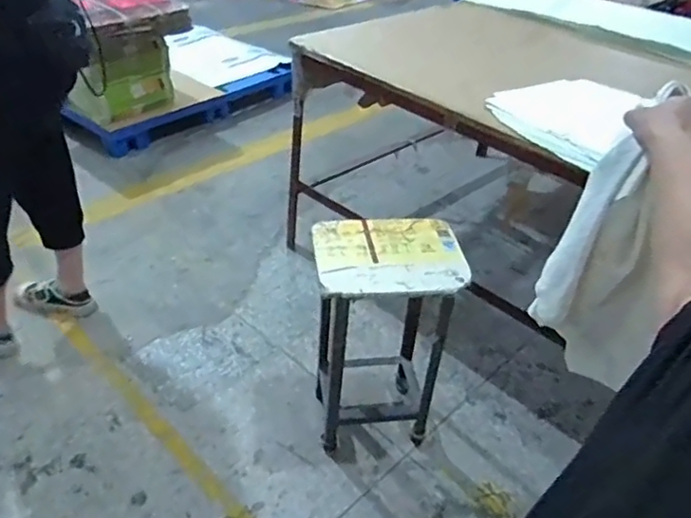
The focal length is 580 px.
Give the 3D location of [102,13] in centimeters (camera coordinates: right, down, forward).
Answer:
(-101.3, -102.5, 240.5)

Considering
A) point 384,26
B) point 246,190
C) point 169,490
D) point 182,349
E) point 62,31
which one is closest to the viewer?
point 62,31

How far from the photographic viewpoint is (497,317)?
1.772 m

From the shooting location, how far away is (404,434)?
1.549 m

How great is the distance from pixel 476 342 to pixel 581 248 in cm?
111.8

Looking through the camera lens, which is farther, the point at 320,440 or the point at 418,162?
the point at 418,162

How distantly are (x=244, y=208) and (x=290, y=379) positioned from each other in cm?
98.0

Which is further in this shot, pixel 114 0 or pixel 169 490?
pixel 114 0

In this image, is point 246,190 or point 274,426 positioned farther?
point 246,190

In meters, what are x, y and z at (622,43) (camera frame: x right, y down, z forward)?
(0.871, -0.680, 1.868)

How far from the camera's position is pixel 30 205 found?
155.6cm

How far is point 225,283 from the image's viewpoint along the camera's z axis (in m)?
2.006

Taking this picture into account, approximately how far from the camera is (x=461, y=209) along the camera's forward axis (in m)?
2.578

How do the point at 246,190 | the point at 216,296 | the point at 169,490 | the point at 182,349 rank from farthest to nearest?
the point at 246,190
the point at 216,296
the point at 182,349
the point at 169,490

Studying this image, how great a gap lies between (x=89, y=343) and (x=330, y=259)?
0.970m

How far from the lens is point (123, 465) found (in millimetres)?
1395

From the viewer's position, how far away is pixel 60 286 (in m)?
1.764

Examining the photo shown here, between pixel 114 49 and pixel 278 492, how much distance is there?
2.033m

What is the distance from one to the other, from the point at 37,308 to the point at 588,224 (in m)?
1.647

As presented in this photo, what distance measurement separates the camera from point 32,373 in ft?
5.288

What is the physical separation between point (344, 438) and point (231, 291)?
2.297 ft

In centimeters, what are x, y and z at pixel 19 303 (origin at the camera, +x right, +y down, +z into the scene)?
(-100.9, 13.7, 177.2)

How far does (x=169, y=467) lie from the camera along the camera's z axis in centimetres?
140.1
